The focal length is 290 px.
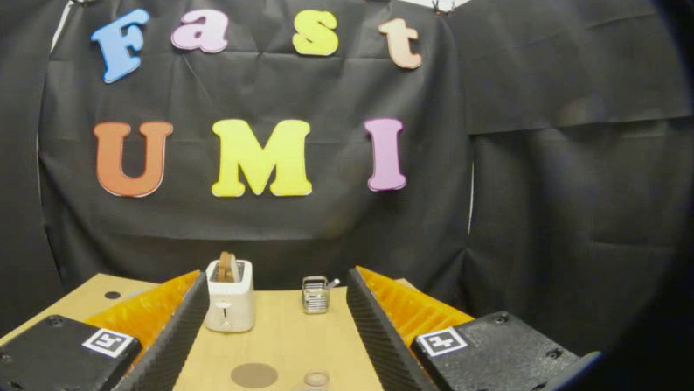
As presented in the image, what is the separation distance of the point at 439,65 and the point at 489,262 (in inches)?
39.38

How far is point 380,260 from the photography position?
42.76 inches

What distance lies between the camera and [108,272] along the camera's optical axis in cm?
77.8

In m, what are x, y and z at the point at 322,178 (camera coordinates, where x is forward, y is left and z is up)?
(0.988, 0.082, 0.065)

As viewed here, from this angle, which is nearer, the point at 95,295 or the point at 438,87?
the point at 95,295

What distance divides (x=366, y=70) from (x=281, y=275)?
0.947 m

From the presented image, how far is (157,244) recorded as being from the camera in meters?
0.818

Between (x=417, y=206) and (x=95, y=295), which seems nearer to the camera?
(x=95, y=295)

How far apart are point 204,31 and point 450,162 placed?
3.837 ft

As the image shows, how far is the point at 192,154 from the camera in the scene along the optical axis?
85.1 cm

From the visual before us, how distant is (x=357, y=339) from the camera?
0.636m

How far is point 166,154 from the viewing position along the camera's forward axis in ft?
2.693

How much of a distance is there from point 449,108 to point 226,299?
1.148 metres

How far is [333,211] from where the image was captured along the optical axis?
39.36 inches

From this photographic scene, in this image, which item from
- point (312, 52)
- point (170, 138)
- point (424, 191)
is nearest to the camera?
point (170, 138)

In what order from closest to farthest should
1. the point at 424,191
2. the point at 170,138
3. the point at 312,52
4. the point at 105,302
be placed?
the point at 105,302, the point at 170,138, the point at 312,52, the point at 424,191

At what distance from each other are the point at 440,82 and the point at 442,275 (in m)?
0.961

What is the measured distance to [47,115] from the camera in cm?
60.8

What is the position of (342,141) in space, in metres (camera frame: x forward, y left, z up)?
(1.009, 0.014, 0.220)

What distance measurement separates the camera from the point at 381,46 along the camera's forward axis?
105.8 cm

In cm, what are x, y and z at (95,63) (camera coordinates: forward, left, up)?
(68.8, 97.2, 59.1)

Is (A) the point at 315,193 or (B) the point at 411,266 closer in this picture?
(A) the point at 315,193

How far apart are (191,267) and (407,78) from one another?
1.178 metres
